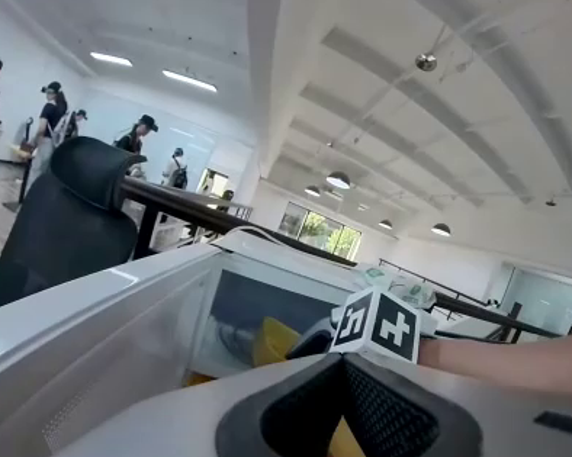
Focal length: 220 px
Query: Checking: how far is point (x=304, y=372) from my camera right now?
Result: 82 mm
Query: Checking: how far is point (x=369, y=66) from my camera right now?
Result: 2560 mm
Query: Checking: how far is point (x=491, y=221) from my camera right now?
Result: 3873 mm
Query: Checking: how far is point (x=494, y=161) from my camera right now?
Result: 2809 mm
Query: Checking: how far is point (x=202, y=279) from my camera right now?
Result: 285 mm
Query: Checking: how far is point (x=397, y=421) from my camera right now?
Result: 54 mm
